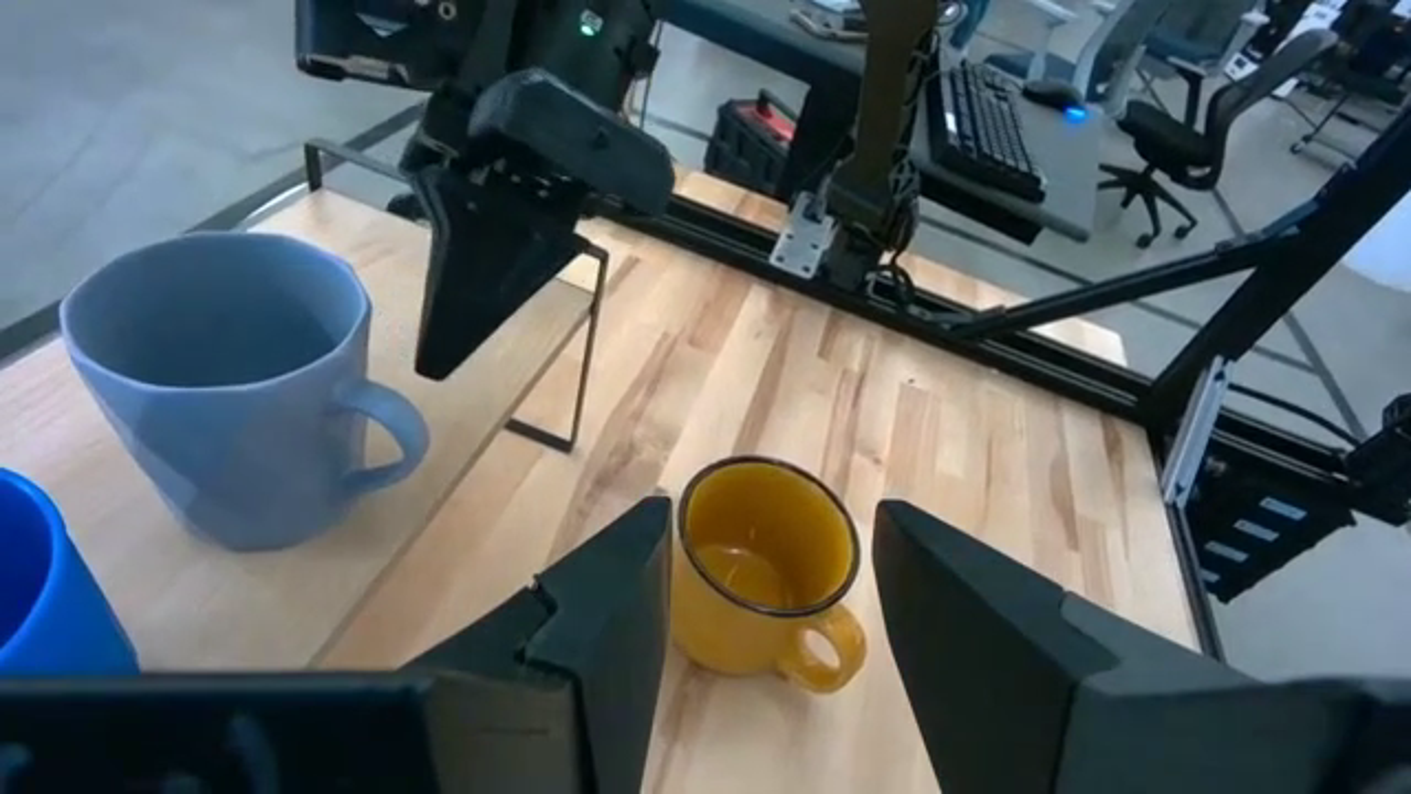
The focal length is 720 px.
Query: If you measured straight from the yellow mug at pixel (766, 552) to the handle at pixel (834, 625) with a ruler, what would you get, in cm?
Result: 9.9 cm.
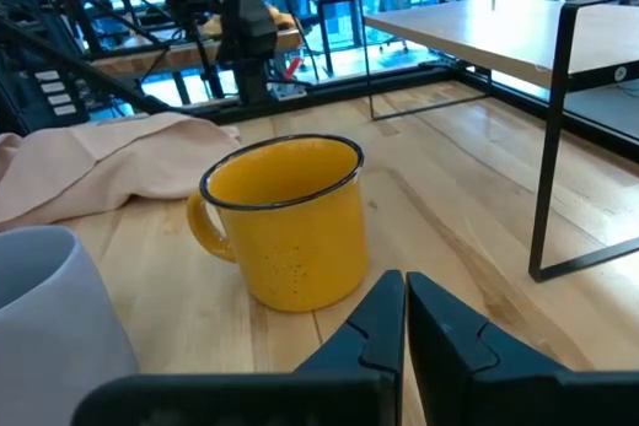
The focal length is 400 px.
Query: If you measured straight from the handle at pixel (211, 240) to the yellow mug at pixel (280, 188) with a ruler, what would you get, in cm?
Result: 6.6 cm.
